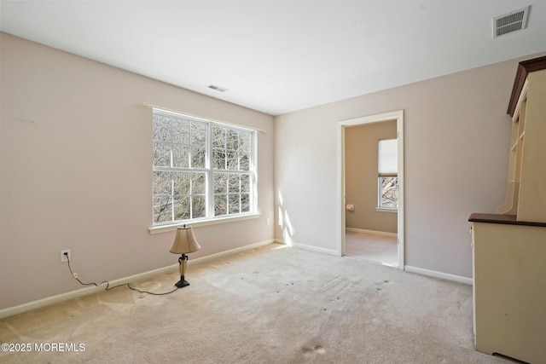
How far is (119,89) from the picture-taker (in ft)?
9.70

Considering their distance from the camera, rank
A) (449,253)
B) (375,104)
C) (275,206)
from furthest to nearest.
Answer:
(275,206) > (375,104) > (449,253)

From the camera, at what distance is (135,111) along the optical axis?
10.1 ft

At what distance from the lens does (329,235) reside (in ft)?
13.8

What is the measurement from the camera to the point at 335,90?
3.67 m

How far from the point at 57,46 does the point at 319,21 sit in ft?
8.36

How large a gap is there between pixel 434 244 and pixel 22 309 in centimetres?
448

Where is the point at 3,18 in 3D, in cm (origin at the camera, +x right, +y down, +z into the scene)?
(-220, -134, 204)

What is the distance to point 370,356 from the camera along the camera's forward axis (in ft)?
5.66

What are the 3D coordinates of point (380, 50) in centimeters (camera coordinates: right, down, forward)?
(109, -134, 255)

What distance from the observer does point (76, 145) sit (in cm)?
264

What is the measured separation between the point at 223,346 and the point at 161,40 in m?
2.69

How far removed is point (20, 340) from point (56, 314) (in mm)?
377

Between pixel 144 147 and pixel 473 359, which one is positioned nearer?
pixel 473 359

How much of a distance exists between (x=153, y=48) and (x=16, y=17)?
3.30ft

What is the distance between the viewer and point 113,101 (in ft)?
9.54

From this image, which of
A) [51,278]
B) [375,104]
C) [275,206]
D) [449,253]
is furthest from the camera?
[275,206]

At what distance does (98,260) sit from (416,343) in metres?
3.15

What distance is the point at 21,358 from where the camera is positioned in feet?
5.64

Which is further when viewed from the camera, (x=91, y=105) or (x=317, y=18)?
(x=91, y=105)

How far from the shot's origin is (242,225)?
4.37 meters

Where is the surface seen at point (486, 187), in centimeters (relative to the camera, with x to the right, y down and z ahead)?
(244, 7, 285)

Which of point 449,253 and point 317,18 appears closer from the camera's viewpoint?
point 317,18
